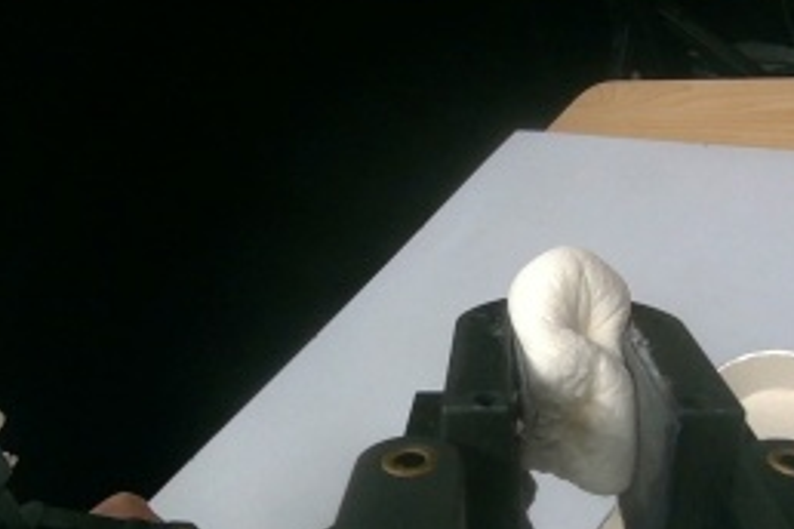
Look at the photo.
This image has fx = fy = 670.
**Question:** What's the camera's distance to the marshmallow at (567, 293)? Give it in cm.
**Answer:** From the viewpoint of this photo, the marshmallow at (567, 293) is 11.5 centimetres away.

